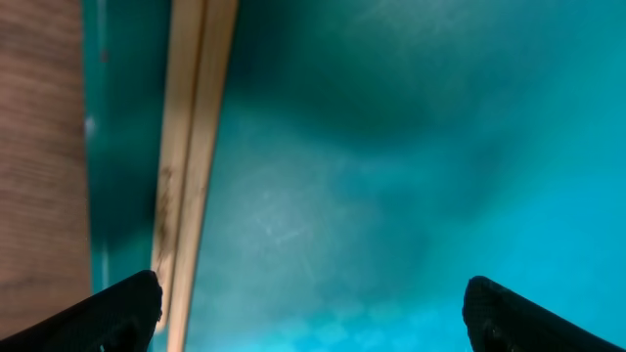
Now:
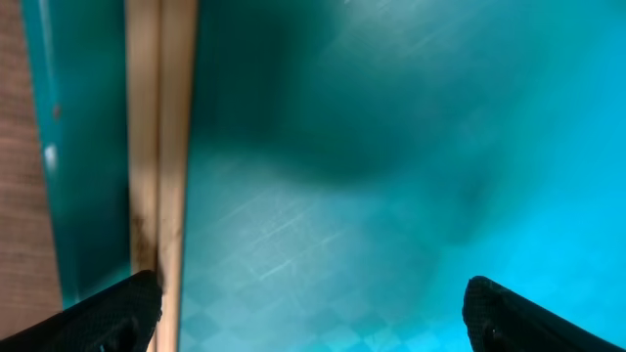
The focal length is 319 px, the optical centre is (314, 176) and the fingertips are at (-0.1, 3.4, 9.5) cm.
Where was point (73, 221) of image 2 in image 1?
[106, 170]
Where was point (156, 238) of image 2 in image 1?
[182, 191]
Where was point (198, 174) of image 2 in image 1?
[227, 130]
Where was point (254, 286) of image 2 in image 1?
[266, 250]
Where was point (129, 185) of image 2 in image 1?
[162, 131]
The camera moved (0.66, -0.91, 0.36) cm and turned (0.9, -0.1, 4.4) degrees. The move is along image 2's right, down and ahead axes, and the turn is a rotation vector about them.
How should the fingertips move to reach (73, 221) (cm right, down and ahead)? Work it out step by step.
In image 1: (106, 170)
Lens distortion: small
Without the rotation = (106, 170) rotated by (-0.9, 0.1, -4.4) degrees = (107, 191)
Disparity in x = 107 - 73 = 34 px
Pixels from centre = 107 - 314 = -207 px
Depth = (focal length * move right - pixels from centre * move ahead) / disparity = (319 * 0.66 - (-207) * 0.36) / 34 = (210.54 - (-74.52)) / 34 = 285.06 / 34 = 8.4 cm
Right of the camera = (x - centre x) * depth / focal length = (73 - 314) * 8.4 / 319 = -6.3 cm
Down from the camera = (y - centre y) * depth / focal length = (221 - 176) * 8.4 / 319 = 1.2 cm
Offset = (right, down, depth) - fingertips = (-6.3, 1.2, 8.4) - (-0.1, 3.4, 9.5) = (-6.2, -2.2, -1.1) cm
If I closed now, would that point be between the fingertips? no
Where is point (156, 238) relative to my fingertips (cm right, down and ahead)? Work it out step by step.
In image 1: (182, 191)
Lens distortion: small
Without the rotation = (182, 191) rotated by (-0.9, 0.1, -4.4) degrees = (184, 206)
Disparity in y = 206 - 238 = -32 px
Pixels from centre = 206 - 176 = 30 px
Depth = (focal length * move down - pixels from centre * move ahead) / disparity = (319 * (-0.91) - 30 * 0.36) / (-32) = (-290.29 - 10.8) / (-32) = -301.09 / (-32) = 9.4 cm
Right of the camera = (x - centre x) * depth / focal length = (156 - 314) * 9.4 / 319 = -4.7 cm
Down from the camera = (y - centre y) * depth / focal length = (238 - 176) * 9.4 / 319 = 1.8 cm
Offset = (right, down, depth) - fingertips = (-4.7, 1.8, 9.4) - (-0.1, 3.4, 9.5) = (-4.6, -1.6, -0.1) cm
If I closed now, would that point be between the fingertips? maybe
